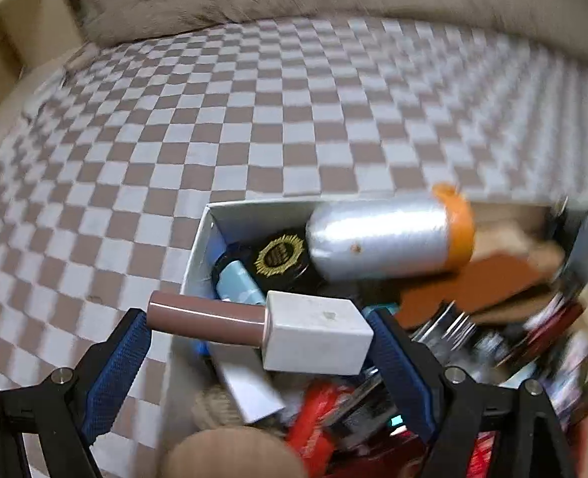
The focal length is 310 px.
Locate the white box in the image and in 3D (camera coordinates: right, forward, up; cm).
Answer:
(203, 247), at (-4.8, 15.9, -0.5)

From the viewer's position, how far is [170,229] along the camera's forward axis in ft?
0.954

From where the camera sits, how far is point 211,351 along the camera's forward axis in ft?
0.442

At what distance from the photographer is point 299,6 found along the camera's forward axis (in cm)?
55.0

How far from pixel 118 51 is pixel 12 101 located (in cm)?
30.0

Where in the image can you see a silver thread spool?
[384,242]

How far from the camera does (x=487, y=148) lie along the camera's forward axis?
12.82 inches

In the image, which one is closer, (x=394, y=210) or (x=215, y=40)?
(x=394, y=210)

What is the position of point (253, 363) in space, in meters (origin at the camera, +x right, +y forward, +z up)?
(-0.017, 0.133, -0.057)

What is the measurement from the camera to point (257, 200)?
0.555 feet

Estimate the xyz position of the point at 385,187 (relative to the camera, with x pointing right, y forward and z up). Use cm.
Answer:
(9.5, 30.4, 5.2)

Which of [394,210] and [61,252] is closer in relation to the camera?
[394,210]

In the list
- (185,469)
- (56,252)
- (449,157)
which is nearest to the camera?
(185,469)

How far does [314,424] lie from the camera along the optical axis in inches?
4.68

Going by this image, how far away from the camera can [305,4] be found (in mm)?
546

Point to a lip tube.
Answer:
(258, 327)

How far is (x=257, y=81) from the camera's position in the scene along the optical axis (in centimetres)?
42.3

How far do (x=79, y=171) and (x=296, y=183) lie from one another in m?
0.291

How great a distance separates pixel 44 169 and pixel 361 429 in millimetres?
487

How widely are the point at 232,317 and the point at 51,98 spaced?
65.5cm
